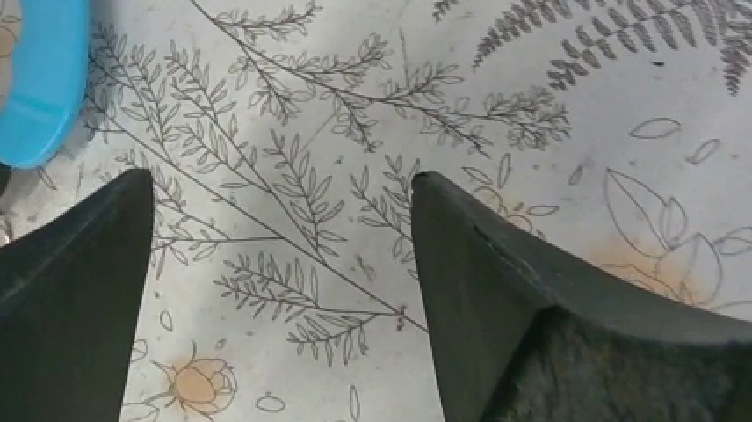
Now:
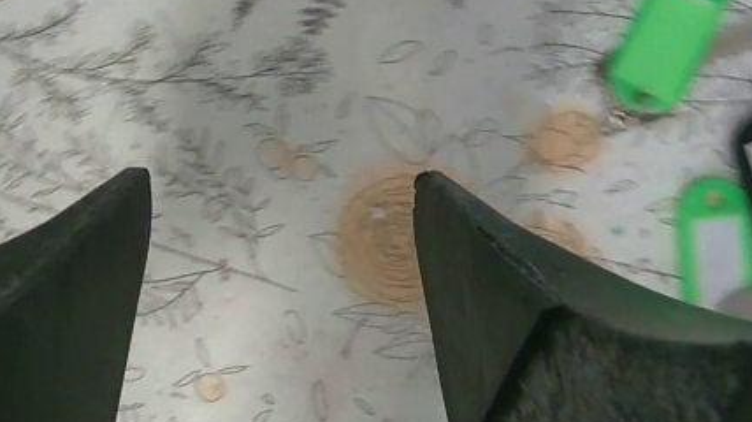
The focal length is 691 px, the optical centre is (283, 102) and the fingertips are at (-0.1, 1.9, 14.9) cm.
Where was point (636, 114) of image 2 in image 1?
out of view
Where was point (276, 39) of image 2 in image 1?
[517, 85]
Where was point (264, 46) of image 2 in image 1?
[502, 89]
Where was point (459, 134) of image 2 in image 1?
[709, 236]
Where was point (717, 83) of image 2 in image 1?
out of view
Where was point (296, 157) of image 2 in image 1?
[510, 215]
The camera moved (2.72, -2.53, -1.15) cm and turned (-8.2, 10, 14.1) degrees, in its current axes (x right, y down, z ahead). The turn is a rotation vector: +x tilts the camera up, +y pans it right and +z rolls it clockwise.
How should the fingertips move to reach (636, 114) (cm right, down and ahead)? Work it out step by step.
Same point in image 1: out of view, so can't triangulate
Depth ~ 20.2 cm
Right of the camera = (x - centre x) * depth / focal length = (636 - 283) * 20.2 / 691 = 10.3 cm
Down from the camera = (y - centre y) * depth / focal length = (114 - 102) * 20.2 / 691 = 0.4 cm
From the fingertips = (right, down, depth) - fingertips = (10.3, 0.4, 20.2) - (-0.1, 1.9, 14.9) = (10.4, -1.5, 5.3) cm
Would closing now pinch that exact spot? no
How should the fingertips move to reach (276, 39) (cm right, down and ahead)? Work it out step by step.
Same point in image 1: (517, 85)
Lens distortion: small
Without the rotation = (517, 85) rotated by (8.2, -10, -14.1) degrees = (370, -53)
Disparity in x = 370 - 276 = 94 px
Pixels from centre = 370 - 283 = 87 px
Depth = (focal length * move right - pixels from centre * move ahead) / disparity = (691 * 2.72 - 87 * (-1.15)) / 94 = (1879.52 - (-100.05)) / 94 = 1979.57 / 94 = 21.1 cm
Right of the camera = (x - centre x) * depth / focal length = (276 - 283) * 21.1 / 691 = -0.2 cm
Down from the camera = (y - centre y) * depth / focal length = (39 - 102) * 21.1 / 691 = -1.9 cm
From the fingertips = (right, down, depth) - fingertips = (-0.2, -1.9, 21.1) - (-0.1, 1.9, 14.9) = (-0.1, -3.8, 6.2) cm
Would closing now pinch that exact spot? no
